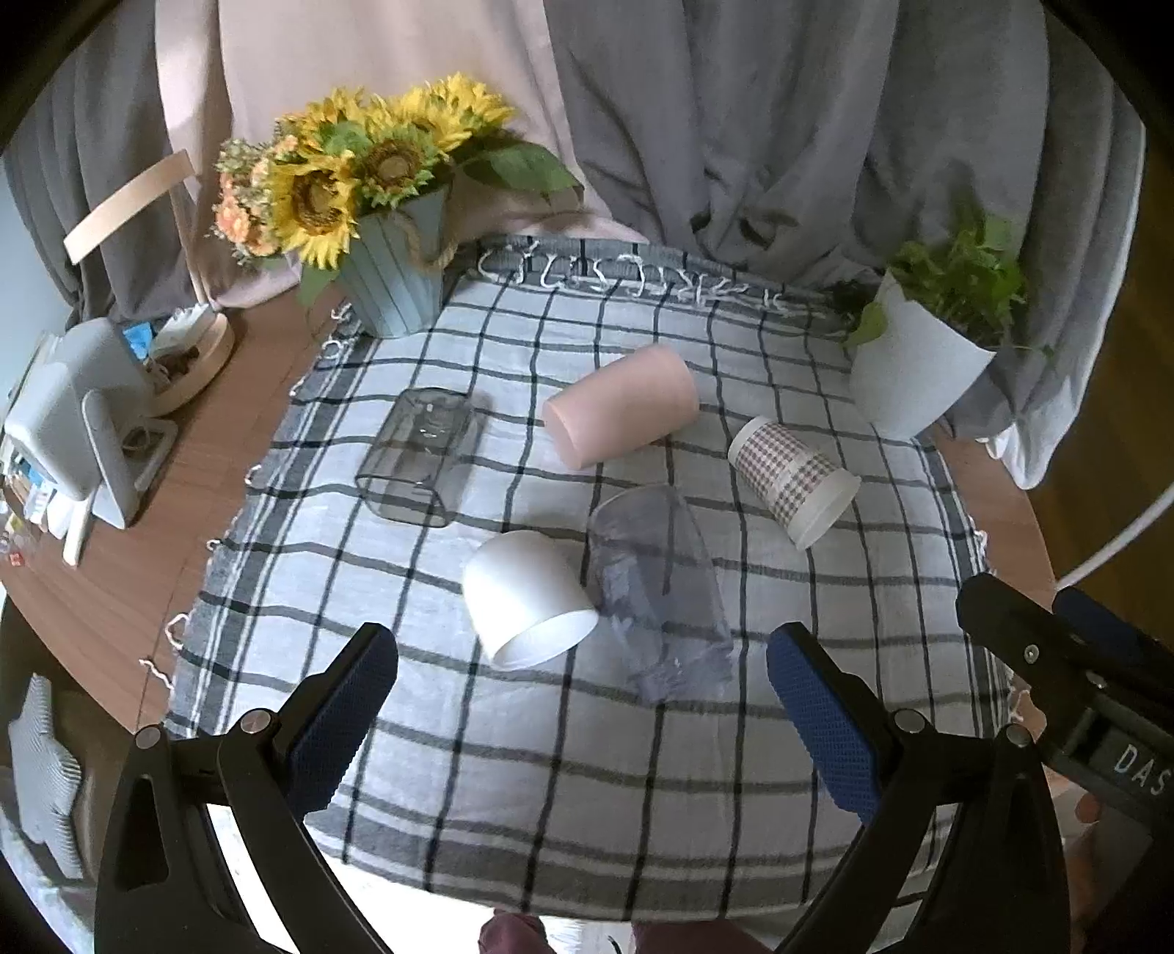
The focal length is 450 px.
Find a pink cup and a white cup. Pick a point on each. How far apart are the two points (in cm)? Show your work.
Pink cup: at (637, 398), depth: about 32.5 cm
White cup: at (527, 604), depth: about 23.1 cm
Gap in the image plane: about 14.6 cm
Depth gap = 32.5 - 23.1 = 9.4 cm
Distance = sqrt(gap in the image plane^2 + depth gap^2) = sqrt(14.6^2 + 9.4^2) = 17.4 cm
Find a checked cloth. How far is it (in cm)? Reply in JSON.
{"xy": [536, 789], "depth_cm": 22.9}
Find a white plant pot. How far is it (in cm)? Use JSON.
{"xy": [907, 376], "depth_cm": 34.3}
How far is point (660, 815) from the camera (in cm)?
22.2
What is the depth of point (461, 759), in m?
0.237
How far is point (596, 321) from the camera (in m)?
0.469
